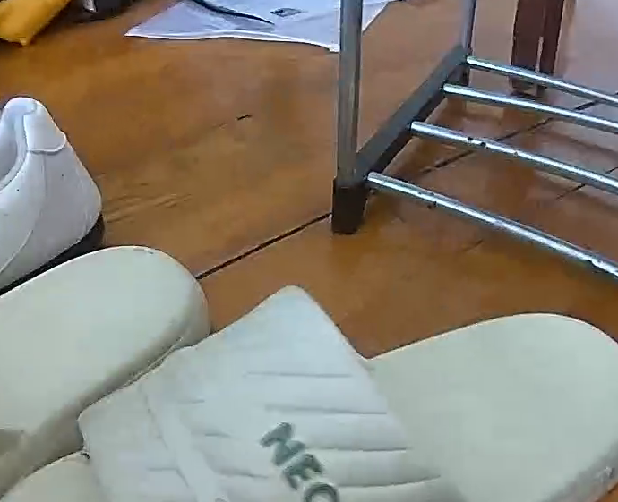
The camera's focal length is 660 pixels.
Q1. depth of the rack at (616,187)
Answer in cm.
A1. approx. 40.1 centimetres

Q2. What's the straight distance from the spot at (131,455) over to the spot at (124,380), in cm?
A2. approx. 7.5 centimetres

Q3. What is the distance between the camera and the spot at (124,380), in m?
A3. approx. 0.265 metres

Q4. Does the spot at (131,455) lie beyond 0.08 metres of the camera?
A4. yep

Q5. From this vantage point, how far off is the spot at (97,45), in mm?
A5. approx. 659 millimetres

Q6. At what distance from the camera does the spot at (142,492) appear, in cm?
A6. approx. 18.3 centimetres

